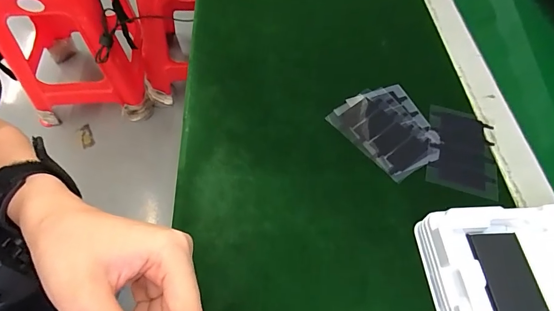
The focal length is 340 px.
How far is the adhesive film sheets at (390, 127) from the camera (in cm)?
33.7
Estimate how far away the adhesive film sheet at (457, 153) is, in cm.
33.0
